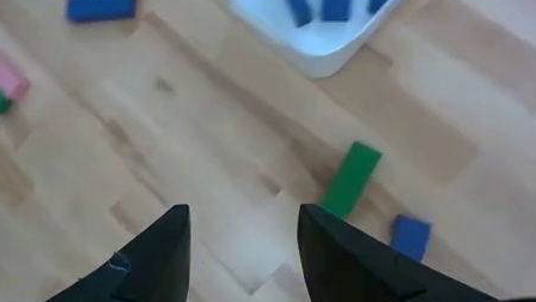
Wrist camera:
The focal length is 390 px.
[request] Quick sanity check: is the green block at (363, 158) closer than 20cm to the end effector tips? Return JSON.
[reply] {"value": false}
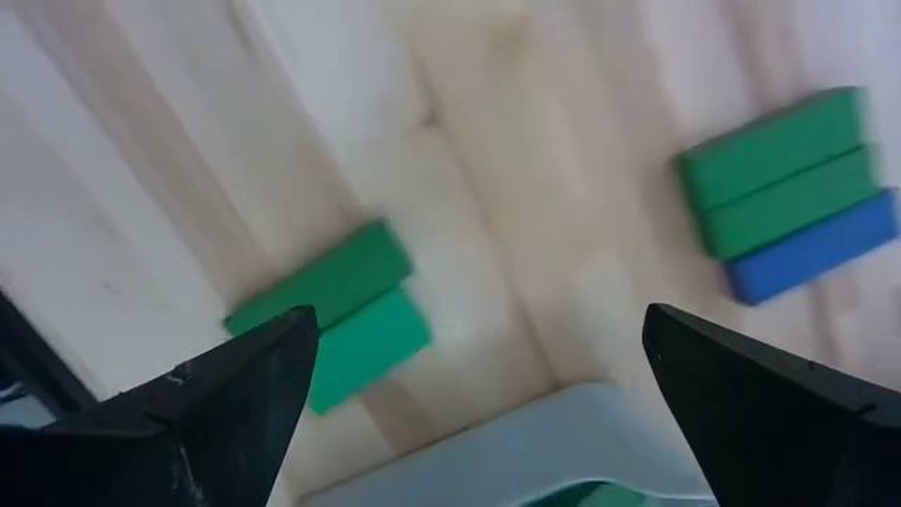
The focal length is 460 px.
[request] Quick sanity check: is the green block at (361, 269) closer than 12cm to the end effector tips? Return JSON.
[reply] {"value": true}
